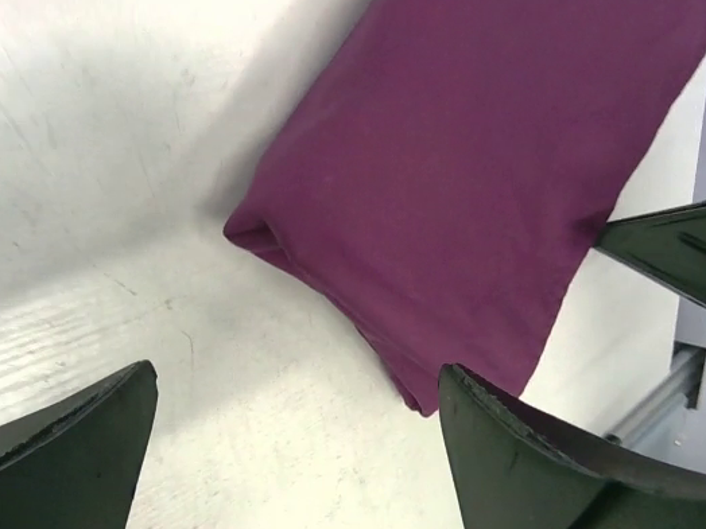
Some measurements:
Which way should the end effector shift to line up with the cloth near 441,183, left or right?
right
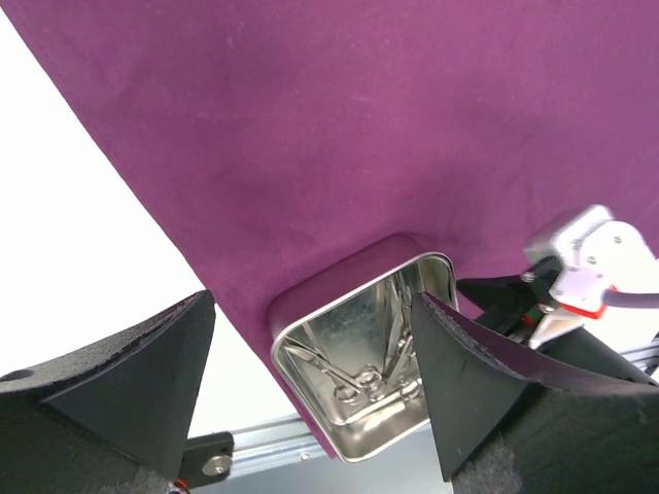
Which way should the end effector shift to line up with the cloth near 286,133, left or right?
left
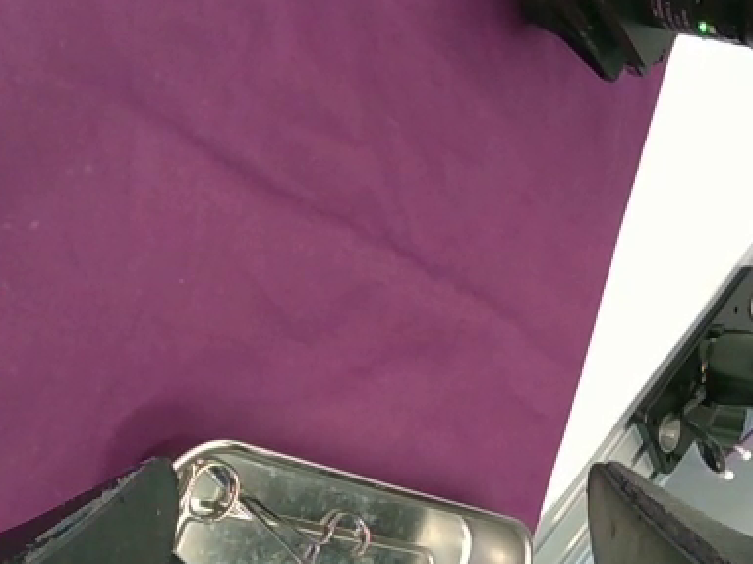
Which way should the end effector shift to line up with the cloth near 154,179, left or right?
left
